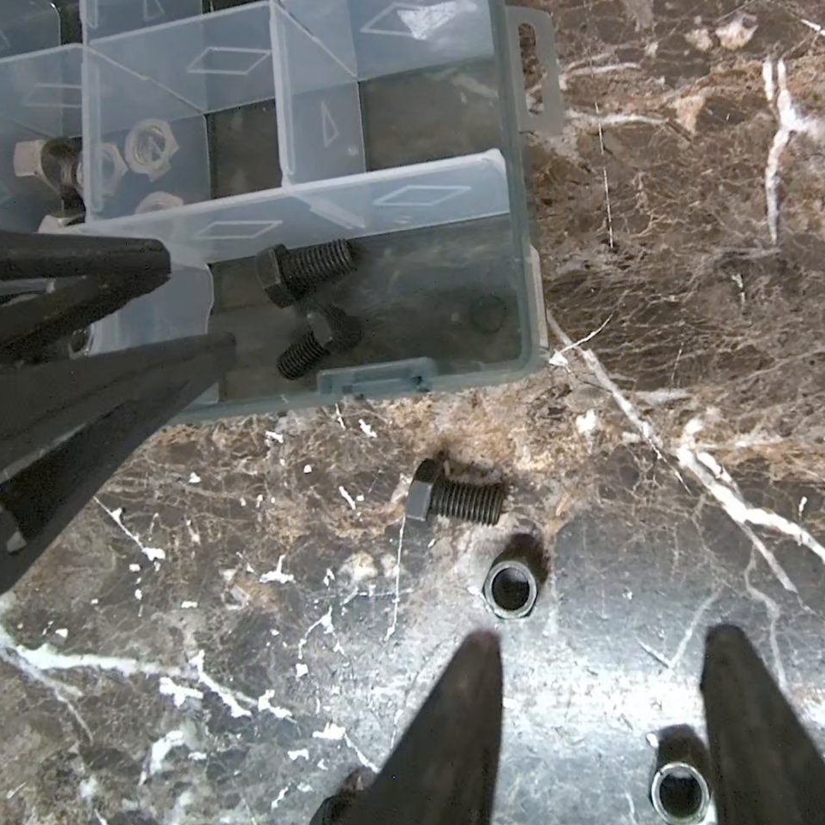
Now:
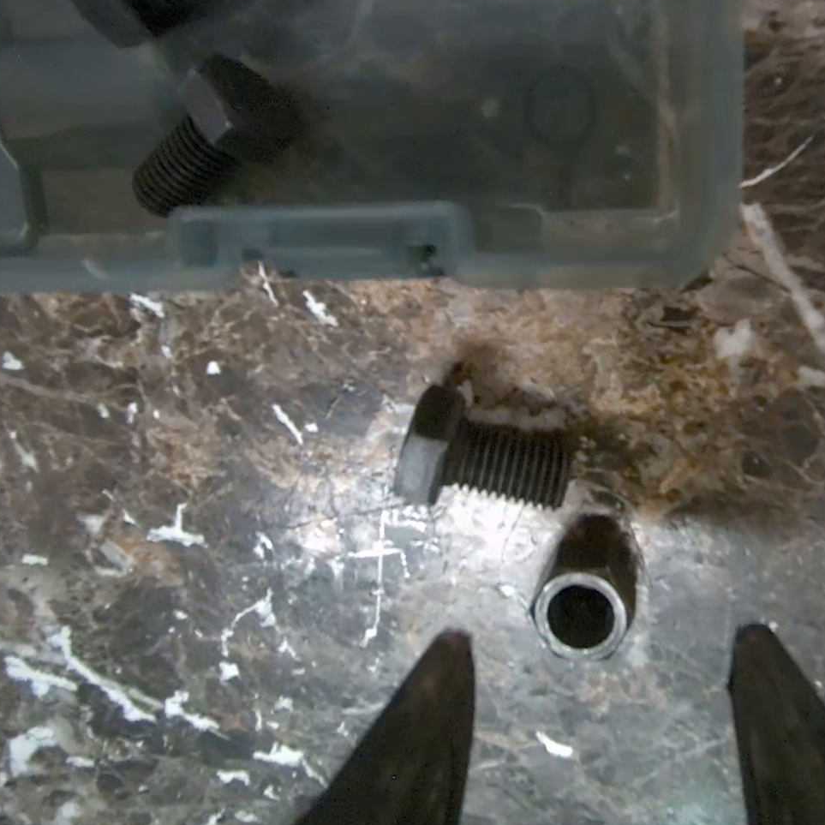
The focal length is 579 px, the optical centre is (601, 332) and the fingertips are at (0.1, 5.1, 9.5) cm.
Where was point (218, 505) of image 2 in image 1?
[303, 553]
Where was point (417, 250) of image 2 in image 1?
[414, 379]
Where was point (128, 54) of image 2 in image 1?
[282, 310]
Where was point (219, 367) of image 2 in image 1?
[311, 467]
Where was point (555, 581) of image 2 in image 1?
[494, 568]
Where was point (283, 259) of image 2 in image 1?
[351, 387]
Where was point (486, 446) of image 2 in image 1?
[454, 488]
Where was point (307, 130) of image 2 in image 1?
[366, 336]
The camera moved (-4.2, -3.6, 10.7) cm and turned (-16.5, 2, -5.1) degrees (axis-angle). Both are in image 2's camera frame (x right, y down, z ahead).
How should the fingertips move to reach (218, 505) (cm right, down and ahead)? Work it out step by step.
Match in image 1: (303, 553)
Lens distortion: small
Without the rotation = (303, 553) rotated by (16.5, -2, 5.1) degrees = (285, 352)
Shift in y = 352 - 505 = -153 px
Pixels from centre = 352 - 332 = 20 px
Depth = (focal length * move down - pixels from centre * move ahead) / shift = (579 * (-3.6) - 20 * 10.7) / (-153) = (-2084.4 - 214) / (-153) = -2298.4 / (-153) = 15.0 cm
Right of the camera: about -10.0 cm
Down from the camera: about 4.2 cm
Offset = (right, down, depth) - fingertips = (-10.0, 4.2, 15.0) - (0.1, 5.1, 9.5) = (-10.1, -0.9, 5.5) cm
Between the fingers? no
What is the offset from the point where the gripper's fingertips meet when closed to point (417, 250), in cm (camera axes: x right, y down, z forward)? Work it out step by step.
Match in image 1: (414, 379)
Lens distortion: small, but non-square pixels can throw off triangulation
Depth by eye: about 7.8 cm
Right of the camera = (x - centre x) * depth / focal length = (417 - 601) * 7.8 / 579 = -2.5 cm
Down from the camera = (y - centre y) * depth / focal length = (250 - 332) * 7.8 / 579 = -1.1 cm
Offset = (right, down, depth) - fingertips = (-2.5, -1.1, 7.8) - (0.1, 5.1, 9.5) = (-2.6, -6.2, -1.7) cm
Between the fingers? no
